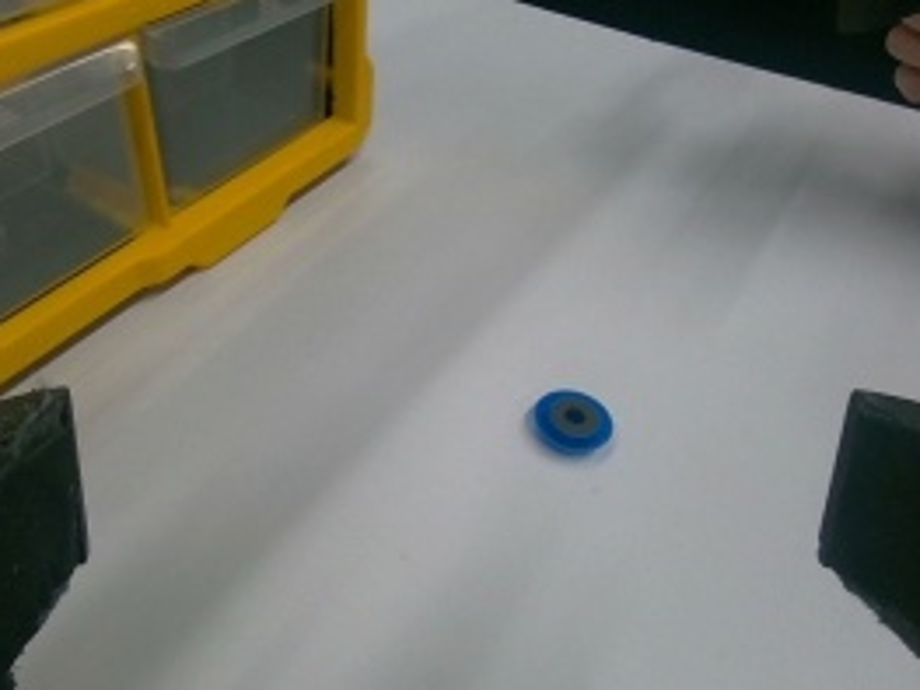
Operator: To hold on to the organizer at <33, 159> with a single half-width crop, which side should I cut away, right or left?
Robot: right
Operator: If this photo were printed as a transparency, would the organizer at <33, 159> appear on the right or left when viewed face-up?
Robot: left
